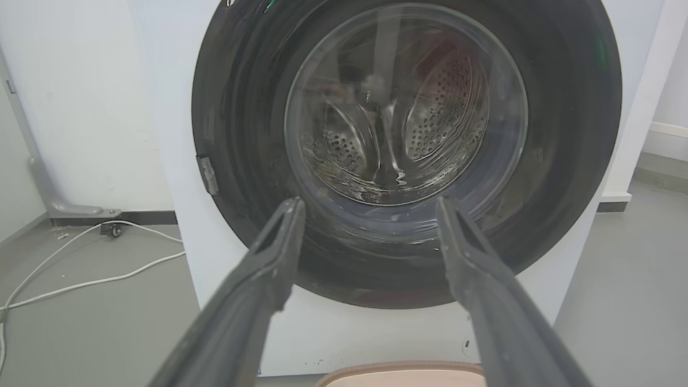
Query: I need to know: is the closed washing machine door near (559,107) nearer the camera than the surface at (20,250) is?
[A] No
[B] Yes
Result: B
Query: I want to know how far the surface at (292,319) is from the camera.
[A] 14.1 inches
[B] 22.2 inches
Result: B
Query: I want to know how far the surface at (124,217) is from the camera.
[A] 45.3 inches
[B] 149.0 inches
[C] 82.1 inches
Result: A
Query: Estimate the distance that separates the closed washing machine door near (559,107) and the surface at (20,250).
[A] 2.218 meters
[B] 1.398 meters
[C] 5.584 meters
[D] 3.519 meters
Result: B
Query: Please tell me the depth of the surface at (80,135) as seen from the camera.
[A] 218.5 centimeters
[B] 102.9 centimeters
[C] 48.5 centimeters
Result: B
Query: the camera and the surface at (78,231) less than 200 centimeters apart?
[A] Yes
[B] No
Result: A
